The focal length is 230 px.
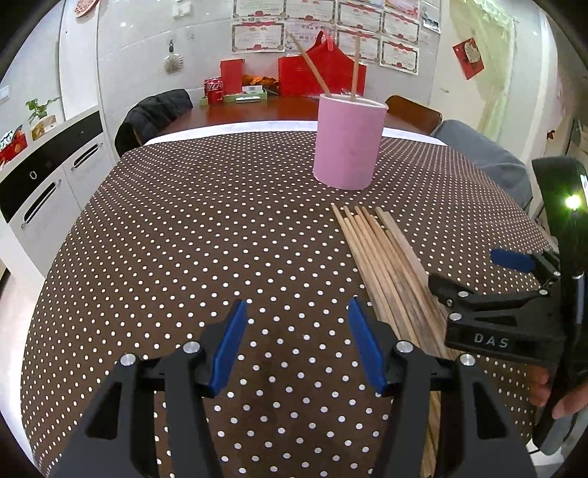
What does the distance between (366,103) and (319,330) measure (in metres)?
0.260

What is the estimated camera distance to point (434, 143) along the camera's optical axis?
494 mm

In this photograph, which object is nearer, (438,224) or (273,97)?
(438,224)

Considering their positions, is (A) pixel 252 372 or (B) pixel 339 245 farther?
(B) pixel 339 245

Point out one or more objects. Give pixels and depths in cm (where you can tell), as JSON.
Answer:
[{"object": "pink cup", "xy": [347, 143], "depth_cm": 22.7}, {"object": "brown dotted tablecloth", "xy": [183, 239], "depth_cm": 19.3}, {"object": "white cabinet", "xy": [44, 176]}, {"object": "black jacket", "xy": [154, 114], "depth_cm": 56.4}, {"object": "grey garment", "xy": [488, 157]}, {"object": "cola can", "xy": [214, 90], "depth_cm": 69.1}]

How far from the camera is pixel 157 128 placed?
1.887 ft

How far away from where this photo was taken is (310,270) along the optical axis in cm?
17.6

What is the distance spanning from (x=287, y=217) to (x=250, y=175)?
0.099 metres

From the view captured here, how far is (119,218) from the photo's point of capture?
0.683 feet

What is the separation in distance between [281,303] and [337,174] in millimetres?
172

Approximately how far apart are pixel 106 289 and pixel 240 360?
13.8 cm

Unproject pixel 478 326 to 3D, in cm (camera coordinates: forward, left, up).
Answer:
(8.5, -9.7, -4.3)

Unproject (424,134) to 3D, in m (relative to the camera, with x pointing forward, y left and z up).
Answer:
(0.574, -0.409, 0.357)

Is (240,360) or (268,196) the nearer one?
(240,360)

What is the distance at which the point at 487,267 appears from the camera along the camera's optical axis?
7.27 inches

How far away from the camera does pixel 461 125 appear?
548mm

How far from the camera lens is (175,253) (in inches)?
7.05

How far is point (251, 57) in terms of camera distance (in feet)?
2.756
